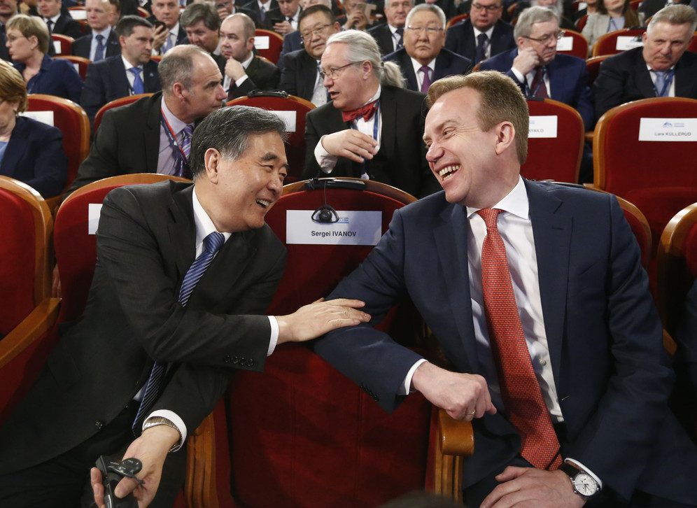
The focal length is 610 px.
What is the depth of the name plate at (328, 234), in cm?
173.3
